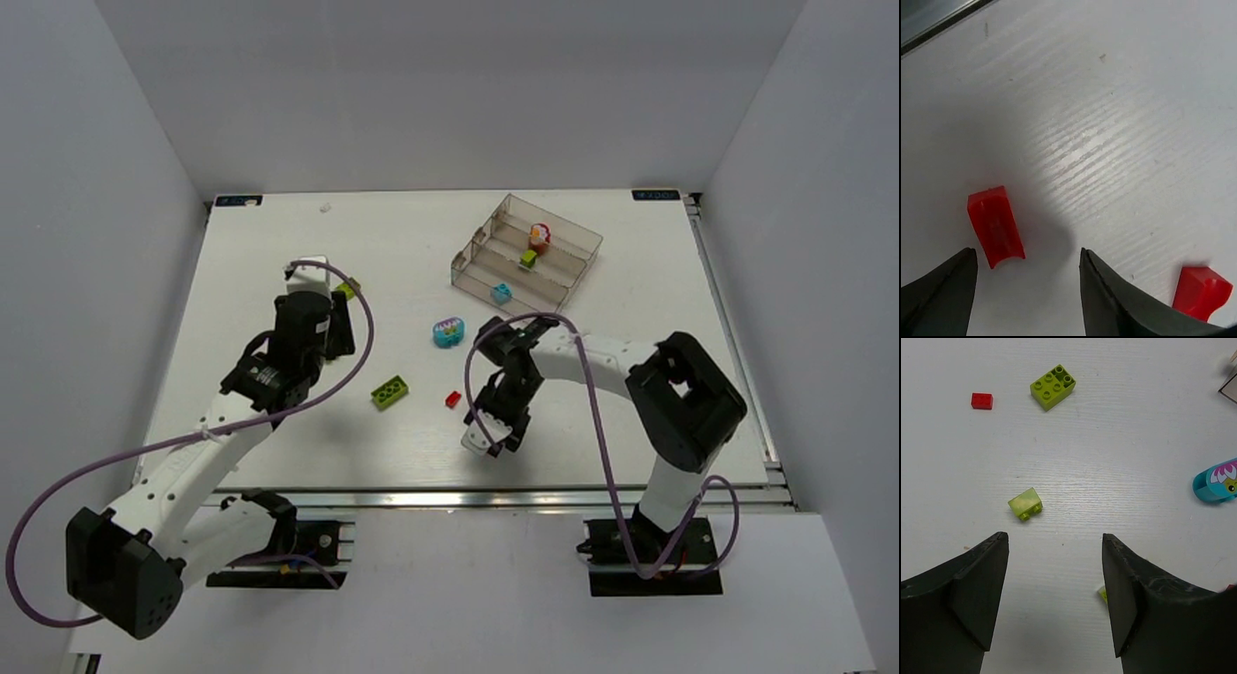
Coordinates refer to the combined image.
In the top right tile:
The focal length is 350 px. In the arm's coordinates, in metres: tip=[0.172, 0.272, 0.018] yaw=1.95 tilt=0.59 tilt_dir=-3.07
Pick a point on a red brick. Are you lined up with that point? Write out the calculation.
Red brick: at (994, 225)
Going straight down, the gripper lands at: (1025, 252)
Gap right in the picture ≈ -0.013 m
Gap up in the picture ≈ 0.014 m
Picture right, in the arm's axes = (cos(yaw), sin(yaw)) = (cos(1.95), sin(1.95)) = (-0.370, 0.929)
Picture up, in the arm's axes = (-sin(yaw), cos(yaw)) = (-0.929, -0.370)
Move = gap right × picture right + gap up × picture up = -0.013 × (-0.370, 0.929) + 0.014 × (-0.929, -0.370) = (-0.008, -0.017) m
Target = tip + move = (0.172, 0.272) + (-0.008, -0.017) = (0.164, 0.255) m
Length of the move = √((-0.008)² + (-0.017)²) = 0.019 m
Lined up (within 0.02 m)? 0.019 < 0.02, so yes
